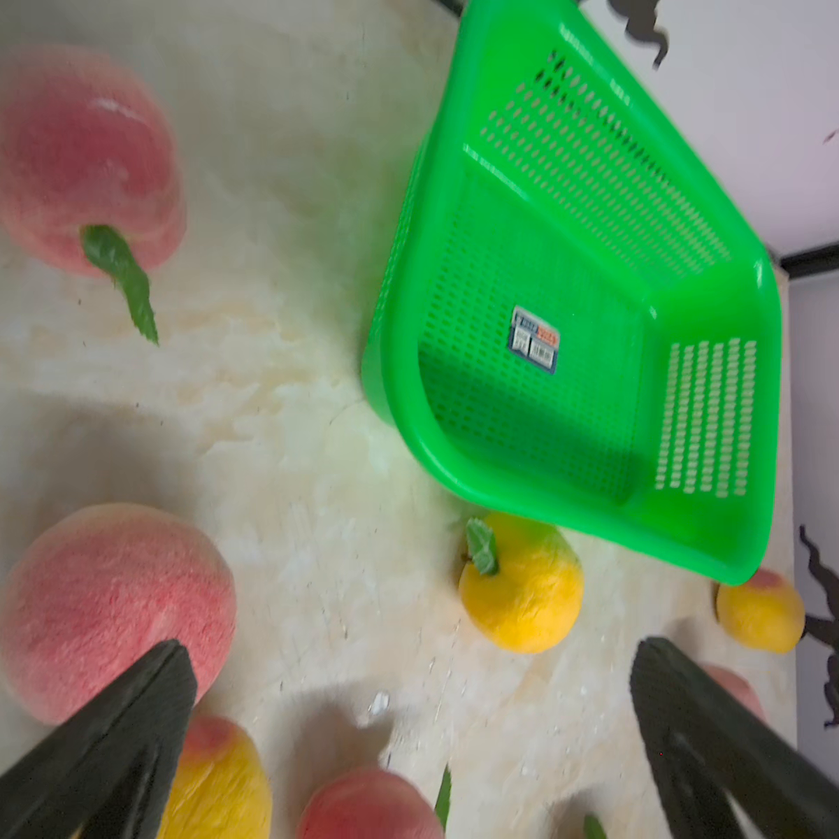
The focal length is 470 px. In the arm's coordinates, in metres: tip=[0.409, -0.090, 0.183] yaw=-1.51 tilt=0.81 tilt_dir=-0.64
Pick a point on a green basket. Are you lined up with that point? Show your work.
Green basket: at (576, 333)
Where the gripper would land if lowered vertically: (217, 551)
Error right in the picture ≈ 0.275 m
Error up in the picture ≈ 0.140 m
Picture right, in the arm's axes = (cos(yaw), sin(yaw)) = (cos(-1.51), sin(-1.51)) = (0.061, -0.998)
Picture up, in the arm's axes = (-sin(yaw), cos(yaw)) = (0.998, 0.061)
Move = error right · picture right + error up · picture up = 0.275 · (0.061, -0.998) + 0.140 · (0.998, 0.061) = (0.156, -0.266) m
New position = tip + move = (0.409, -0.090) + (0.156, -0.266) = (0.565, -0.356) m
Length of the move = √(0.156² + (-0.266)²) = 0.308 m
Lined up (within 0.02 m)? 0.308 ≥ 0.02, so no
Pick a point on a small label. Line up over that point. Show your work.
Small label: at (534, 339)
Where the gripper would land if lowered vertically: (217, 551)
Error right in the picture ≈ 0.223 m
Error up in the picture ≈ 0.129 m
Picture right, in the arm's axes = (cos(yaw), sin(yaw)) = (cos(-1.51), sin(-1.51)) = (0.061, -0.998)
Picture up, in the arm's axes = (-sin(yaw), cos(yaw)) = (0.998, 0.061)
Move = error right · picture right + error up · picture up = 0.223 · (0.061, -0.998) + 0.129 · (0.998, 0.061) = (0.142, -0.215) m
New position = tip + move = (0.409, -0.090) + (0.142, -0.215) = (0.551, -0.305) m
Length of the move = √(0.142² + (-0.215)²) = 0.258 m
Lined up before moving (within 0.02 m)? 0.258 ≥ 0.02, so no
